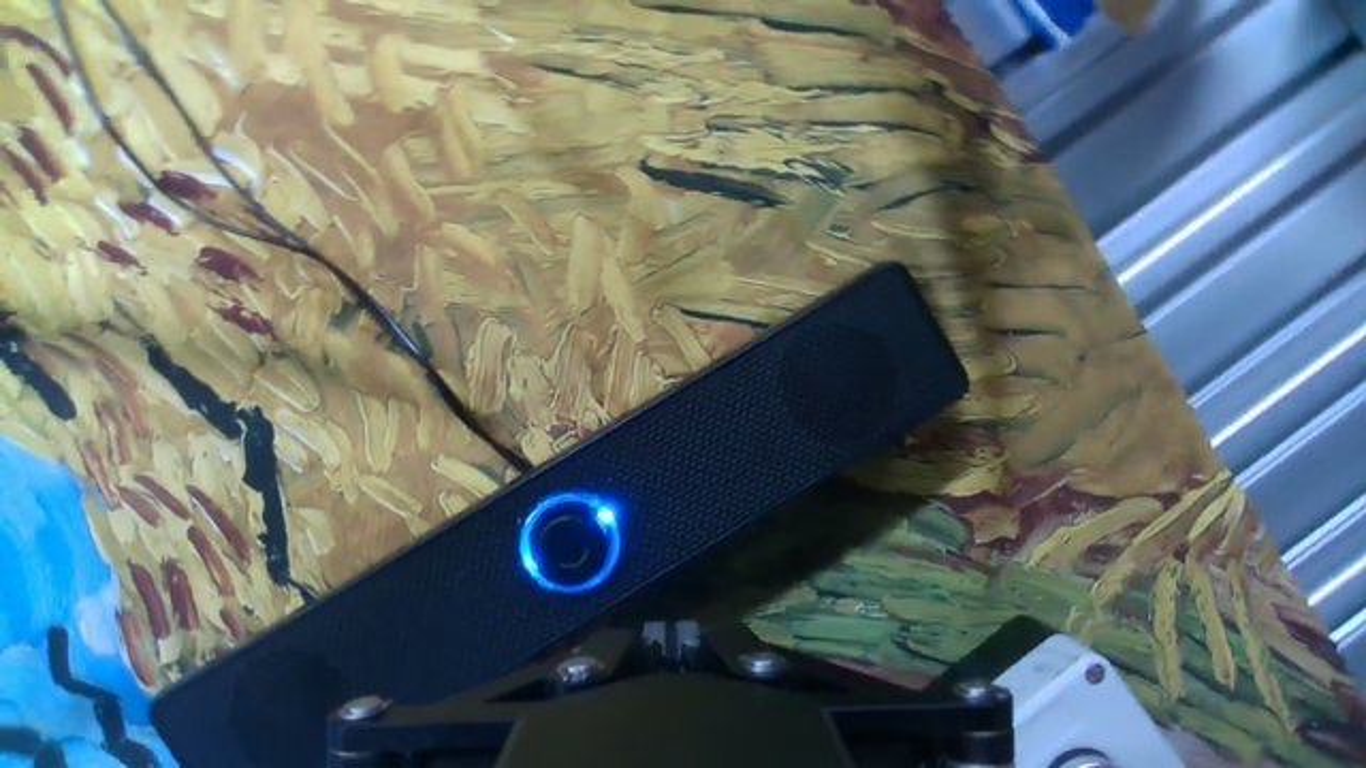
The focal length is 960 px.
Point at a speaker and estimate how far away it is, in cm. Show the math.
Location: (822, 393)
Edges: (521, 480), (601, 614)
Size in pixels = sqrt((601 - 521)**2 + (614 - 480)**2) = 156 px
Actual size ~ 5.7 cm
Distance = focal length * actual size / size in pixels = 960 * 5.7 / 156 = 35.1 cm
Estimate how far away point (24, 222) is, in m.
0.40
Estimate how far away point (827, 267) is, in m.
0.41
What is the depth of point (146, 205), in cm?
39.8
